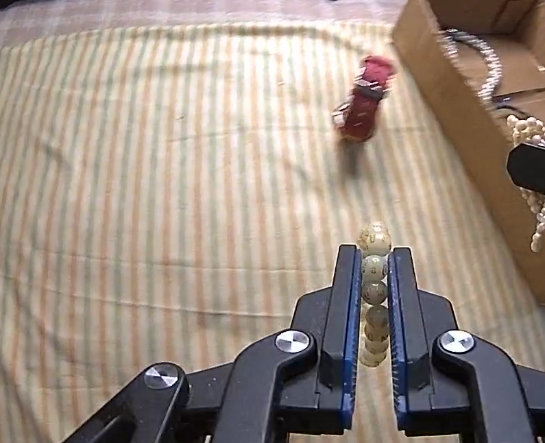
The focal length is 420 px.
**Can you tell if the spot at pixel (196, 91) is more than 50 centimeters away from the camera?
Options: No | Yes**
No

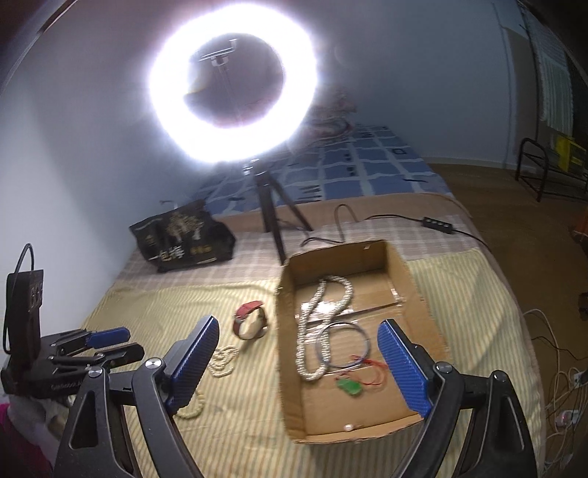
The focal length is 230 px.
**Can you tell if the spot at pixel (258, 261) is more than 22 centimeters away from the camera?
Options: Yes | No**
Yes

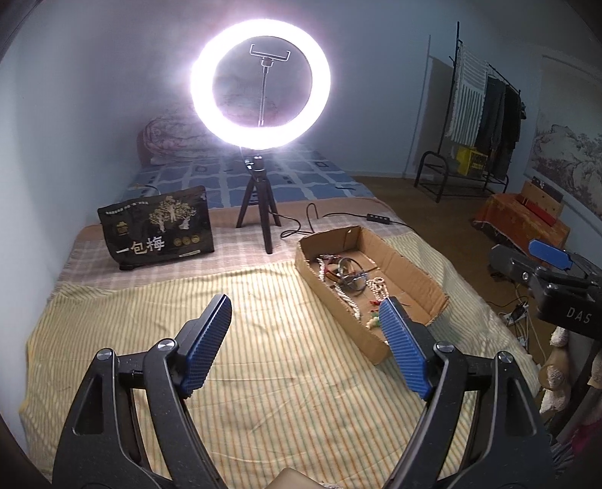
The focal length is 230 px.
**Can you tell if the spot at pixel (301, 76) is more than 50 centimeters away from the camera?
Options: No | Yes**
No

